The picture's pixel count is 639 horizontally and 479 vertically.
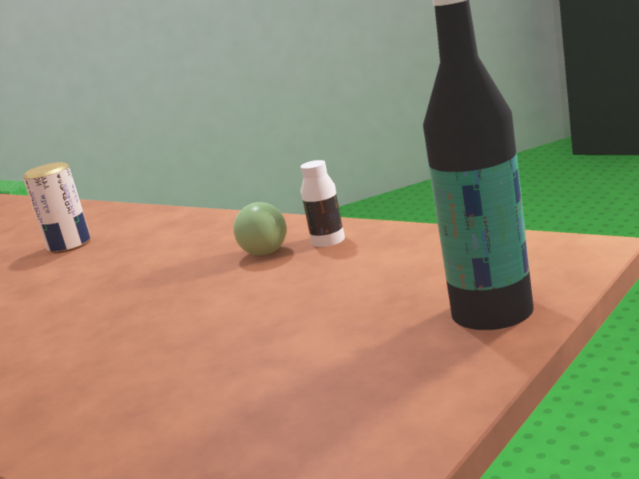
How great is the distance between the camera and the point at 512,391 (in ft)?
2.06

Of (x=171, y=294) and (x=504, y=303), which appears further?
(x=171, y=294)

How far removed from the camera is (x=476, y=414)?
0.61 m

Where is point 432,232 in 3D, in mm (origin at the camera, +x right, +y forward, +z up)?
(137, 979, 8)

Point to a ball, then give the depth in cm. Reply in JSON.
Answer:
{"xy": [259, 228], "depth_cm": 97.8}

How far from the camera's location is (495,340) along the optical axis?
70.7 cm

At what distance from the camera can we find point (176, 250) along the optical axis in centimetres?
110.2

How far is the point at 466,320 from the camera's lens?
2.410 feet

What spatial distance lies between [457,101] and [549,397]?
5.409ft

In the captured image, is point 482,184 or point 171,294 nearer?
point 482,184

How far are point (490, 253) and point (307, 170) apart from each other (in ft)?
1.11

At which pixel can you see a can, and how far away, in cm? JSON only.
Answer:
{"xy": [57, 207], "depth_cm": 116.5}

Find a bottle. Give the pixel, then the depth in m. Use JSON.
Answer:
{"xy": [321, 205], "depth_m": 0.986}

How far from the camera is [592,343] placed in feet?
7.73

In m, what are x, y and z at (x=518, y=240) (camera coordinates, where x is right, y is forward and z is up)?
(0.174, 0.707, -0.001)

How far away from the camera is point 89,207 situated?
1.41 metres

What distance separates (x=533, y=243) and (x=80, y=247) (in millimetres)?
665

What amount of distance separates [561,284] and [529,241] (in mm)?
121

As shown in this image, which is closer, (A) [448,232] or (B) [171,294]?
(A) [448,232]

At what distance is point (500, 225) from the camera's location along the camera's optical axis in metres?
0.69
